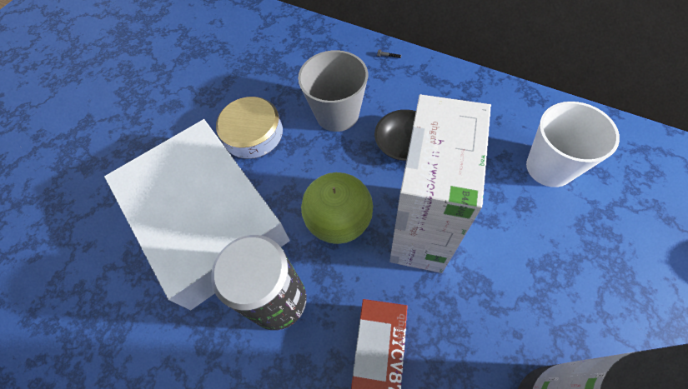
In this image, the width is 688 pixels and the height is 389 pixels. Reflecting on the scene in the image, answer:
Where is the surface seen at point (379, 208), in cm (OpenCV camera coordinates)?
(4.5, 1.8, 48.2)

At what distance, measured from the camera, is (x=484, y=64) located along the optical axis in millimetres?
882

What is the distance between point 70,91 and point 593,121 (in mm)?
738

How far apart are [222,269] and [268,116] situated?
0.250 m

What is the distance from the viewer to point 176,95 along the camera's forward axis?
588 mm

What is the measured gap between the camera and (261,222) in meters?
0.420

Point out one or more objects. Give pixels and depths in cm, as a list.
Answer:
- can [249,127]: 50.8 cm
- box [190,210]: 43.2 cm

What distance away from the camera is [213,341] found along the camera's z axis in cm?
42.1

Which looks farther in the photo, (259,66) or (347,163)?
(259,66)

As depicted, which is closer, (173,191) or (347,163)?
(173,191)

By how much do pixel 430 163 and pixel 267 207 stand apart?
0.660 feet

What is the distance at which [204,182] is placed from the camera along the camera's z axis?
447 mm

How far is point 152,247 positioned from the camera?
414 mm

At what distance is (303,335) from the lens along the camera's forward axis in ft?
1.372

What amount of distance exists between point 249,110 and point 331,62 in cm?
12.8

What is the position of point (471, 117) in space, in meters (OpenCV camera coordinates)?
(0.106, -0.064, 0.321)

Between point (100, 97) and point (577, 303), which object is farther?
point (100, 97)

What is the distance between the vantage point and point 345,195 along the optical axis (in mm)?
409
